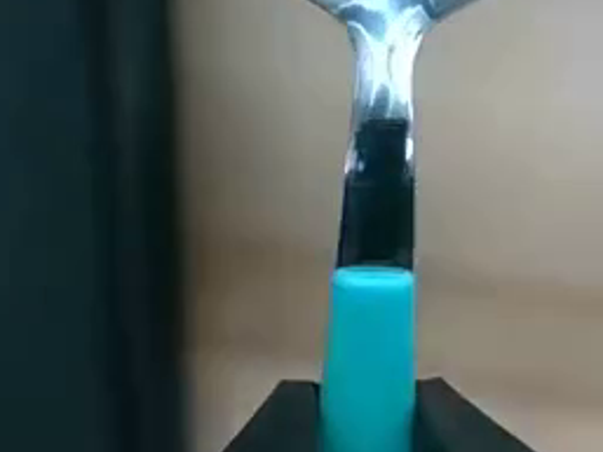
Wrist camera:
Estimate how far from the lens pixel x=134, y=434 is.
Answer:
about 15.6 cm
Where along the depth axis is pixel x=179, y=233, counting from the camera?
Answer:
about 14.7 cm
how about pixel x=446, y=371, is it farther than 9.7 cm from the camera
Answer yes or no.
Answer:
yes
